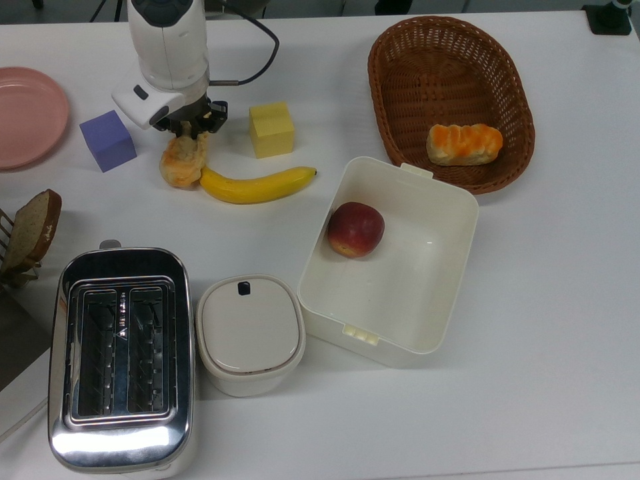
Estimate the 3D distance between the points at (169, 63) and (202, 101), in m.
0.139
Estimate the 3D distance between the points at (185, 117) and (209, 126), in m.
0.086
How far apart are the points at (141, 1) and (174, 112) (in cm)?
20.5
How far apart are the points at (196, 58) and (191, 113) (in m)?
0.132
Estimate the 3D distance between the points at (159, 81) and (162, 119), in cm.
19.1
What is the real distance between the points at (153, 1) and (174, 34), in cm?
3.8
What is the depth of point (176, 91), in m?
0.738
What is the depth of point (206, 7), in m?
0.712
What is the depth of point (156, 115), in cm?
75.1
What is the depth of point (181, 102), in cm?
75.9
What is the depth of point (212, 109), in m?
0.864
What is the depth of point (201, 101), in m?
0.808
